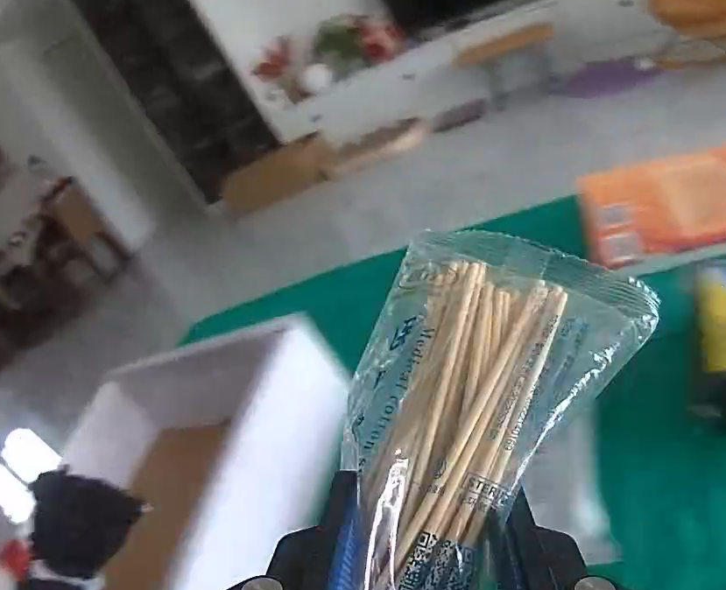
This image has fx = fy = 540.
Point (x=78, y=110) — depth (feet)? Depth: 12 feet.
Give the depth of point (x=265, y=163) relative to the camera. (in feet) Around 10 feet.
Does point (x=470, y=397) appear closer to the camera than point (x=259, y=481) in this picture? yes
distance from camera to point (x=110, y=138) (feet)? 12 feet, roughly.
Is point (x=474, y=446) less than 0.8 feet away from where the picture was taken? yes
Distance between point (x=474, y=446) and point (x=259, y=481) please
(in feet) The distance is about 1 foot.
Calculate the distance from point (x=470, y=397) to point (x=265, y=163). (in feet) Somewhere around 10 feet.
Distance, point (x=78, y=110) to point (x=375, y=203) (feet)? roughly 9 feet
